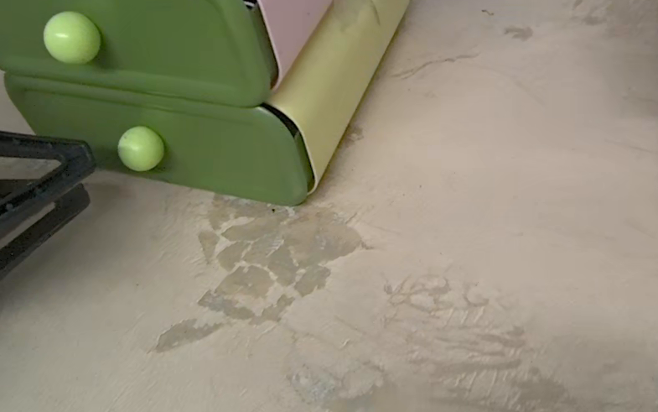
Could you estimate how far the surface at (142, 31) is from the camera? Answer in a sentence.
In this image, the depth of the surface at (142, 31) is roughly 29 cm.

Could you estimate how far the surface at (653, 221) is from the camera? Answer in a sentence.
The distance between the lens and the surface at (653, 221) is 29 cm.

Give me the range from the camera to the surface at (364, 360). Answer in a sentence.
The picture puts the surface at (364, 360) at a depth of 28 cm.

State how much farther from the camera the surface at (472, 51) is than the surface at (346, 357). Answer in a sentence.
The depth offset of the surface at (472, 51) relative to the surface at (346, 357) is 13 cm.

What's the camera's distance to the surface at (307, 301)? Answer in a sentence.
The distance between the lens and the surface at (307, 301) is 31 cm.

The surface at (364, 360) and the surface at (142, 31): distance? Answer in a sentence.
The actual distance between the surface at (364, 360) and the surface at (142, 31) is close to 19 cm.

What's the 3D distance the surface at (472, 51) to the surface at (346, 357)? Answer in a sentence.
The distance from the surface at (472, 51) to the surface at (346, 357) is 24 cm.

